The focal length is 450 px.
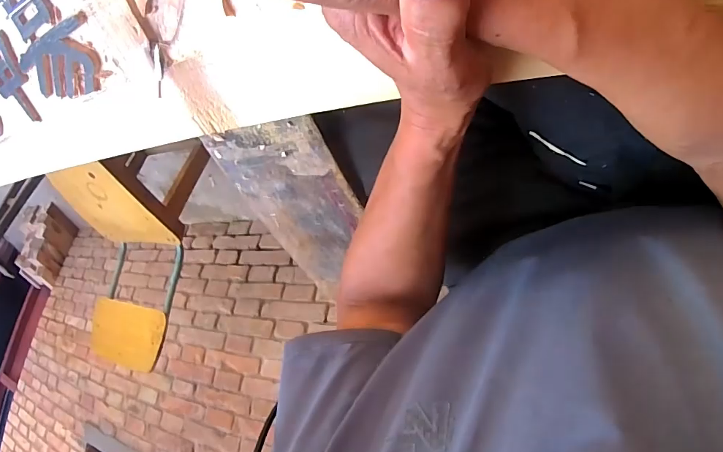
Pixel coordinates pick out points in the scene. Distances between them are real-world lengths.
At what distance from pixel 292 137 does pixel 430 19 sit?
307mm

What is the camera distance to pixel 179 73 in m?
0.341

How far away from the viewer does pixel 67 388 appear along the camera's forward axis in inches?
64.50

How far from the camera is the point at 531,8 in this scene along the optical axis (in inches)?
6.10

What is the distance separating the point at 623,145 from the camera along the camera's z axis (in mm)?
305

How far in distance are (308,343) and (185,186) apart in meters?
0.852

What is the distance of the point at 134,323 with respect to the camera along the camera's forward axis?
1.049 m

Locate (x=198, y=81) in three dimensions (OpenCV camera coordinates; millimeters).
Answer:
(-139, -114, 343)

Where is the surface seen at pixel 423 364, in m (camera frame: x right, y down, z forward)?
(0.038, 0.092, 0.284)

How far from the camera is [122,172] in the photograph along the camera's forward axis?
95.5 centimetres

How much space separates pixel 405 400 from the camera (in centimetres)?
26.6

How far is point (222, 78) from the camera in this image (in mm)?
337

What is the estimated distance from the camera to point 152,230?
109.2 cm

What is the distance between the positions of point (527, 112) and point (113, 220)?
1.151m

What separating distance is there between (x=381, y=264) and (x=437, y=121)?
146 millimetres

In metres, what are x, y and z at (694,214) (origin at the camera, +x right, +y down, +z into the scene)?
(0.217, 0.000, 0.237)
